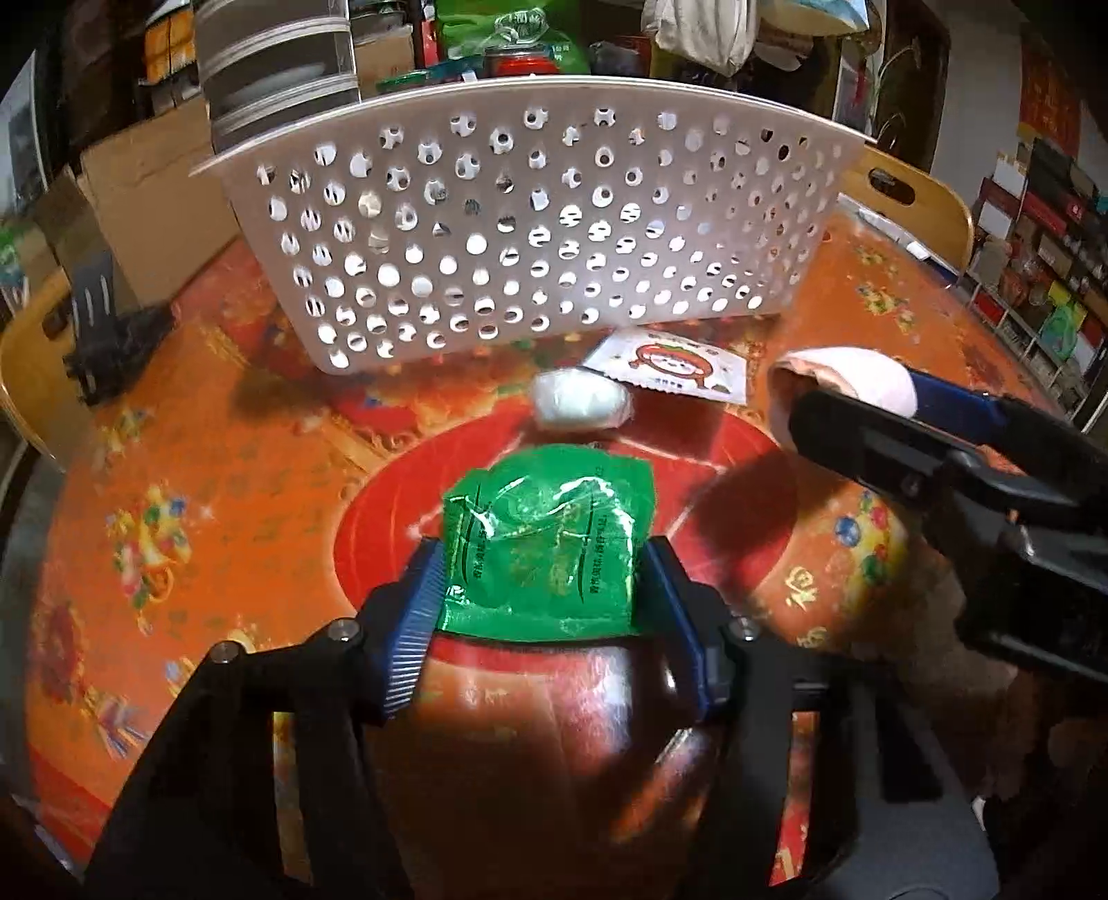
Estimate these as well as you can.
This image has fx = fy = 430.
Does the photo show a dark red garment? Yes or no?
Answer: No.
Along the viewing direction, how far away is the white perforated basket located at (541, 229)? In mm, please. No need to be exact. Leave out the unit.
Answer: 144
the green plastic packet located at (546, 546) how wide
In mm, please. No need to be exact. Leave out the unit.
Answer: 57
